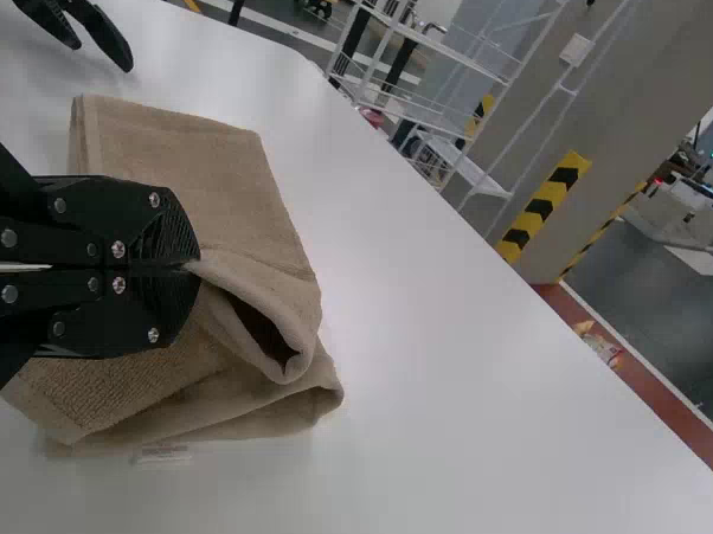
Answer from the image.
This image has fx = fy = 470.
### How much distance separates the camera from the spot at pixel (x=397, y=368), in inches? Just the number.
15.3

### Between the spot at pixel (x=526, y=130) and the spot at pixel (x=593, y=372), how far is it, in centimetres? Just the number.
205.4

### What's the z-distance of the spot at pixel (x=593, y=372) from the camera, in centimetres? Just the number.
53.0

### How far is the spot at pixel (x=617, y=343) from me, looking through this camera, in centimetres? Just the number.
276.6

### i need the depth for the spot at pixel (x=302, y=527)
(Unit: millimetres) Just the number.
250

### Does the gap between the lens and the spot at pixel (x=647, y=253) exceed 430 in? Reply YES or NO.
NO

